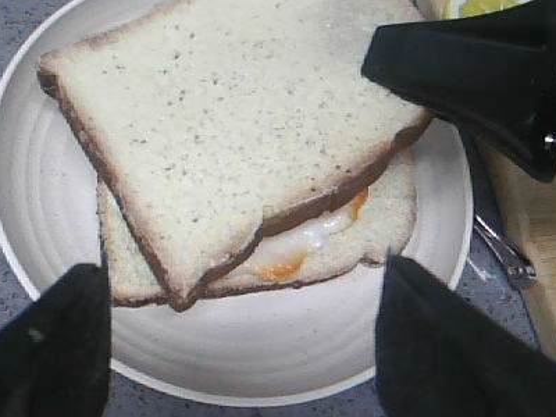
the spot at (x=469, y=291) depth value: 304 mm
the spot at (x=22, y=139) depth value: 269 mm
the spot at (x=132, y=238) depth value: 252 mm
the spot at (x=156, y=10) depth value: 278 mm
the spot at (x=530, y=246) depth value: 306 mm
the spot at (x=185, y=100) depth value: 257 mm
